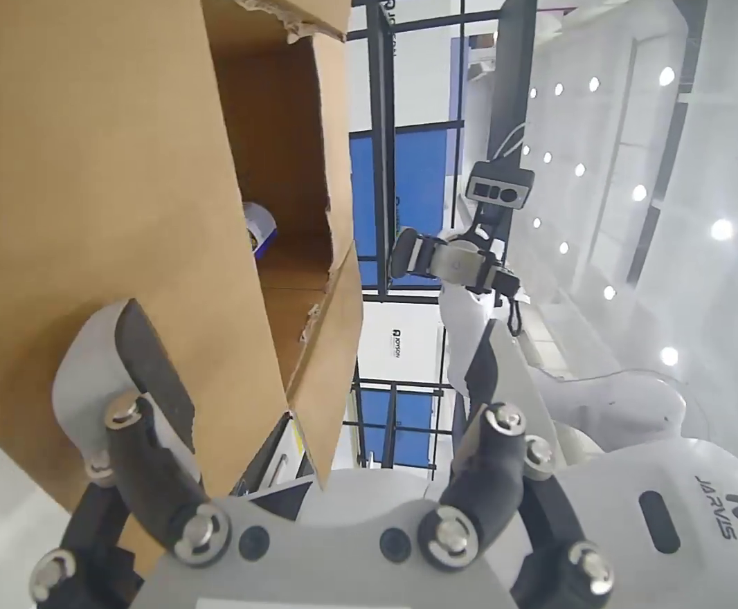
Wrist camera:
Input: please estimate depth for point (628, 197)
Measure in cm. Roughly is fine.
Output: The camera is 450 cm from point (628, 197).
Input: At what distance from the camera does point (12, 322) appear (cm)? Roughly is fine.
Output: That's 8 cm.
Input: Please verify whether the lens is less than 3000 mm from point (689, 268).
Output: no
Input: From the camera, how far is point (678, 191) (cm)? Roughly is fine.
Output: Point (678, 191) sits about 401 cm away.
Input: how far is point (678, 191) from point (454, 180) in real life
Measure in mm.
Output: 2991 mm or so.
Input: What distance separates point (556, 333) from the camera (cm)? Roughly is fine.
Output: Approximately 538 cm.
